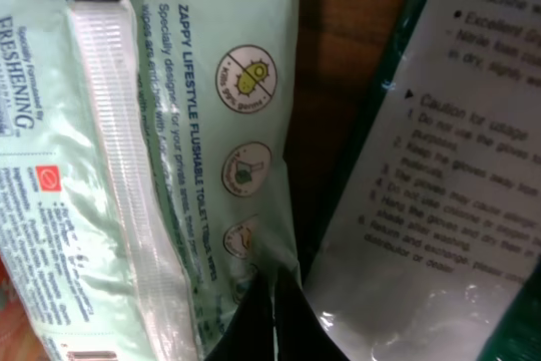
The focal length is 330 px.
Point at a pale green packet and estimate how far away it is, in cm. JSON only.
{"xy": [217, 45], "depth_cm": 6.8}
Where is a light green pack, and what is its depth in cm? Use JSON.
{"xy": [128, 302], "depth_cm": 8.6}
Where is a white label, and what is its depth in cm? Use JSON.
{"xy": [464, 191], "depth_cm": 7.8}
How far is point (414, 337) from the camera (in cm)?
9.1
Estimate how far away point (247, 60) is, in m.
0.071
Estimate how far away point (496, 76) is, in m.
0.070
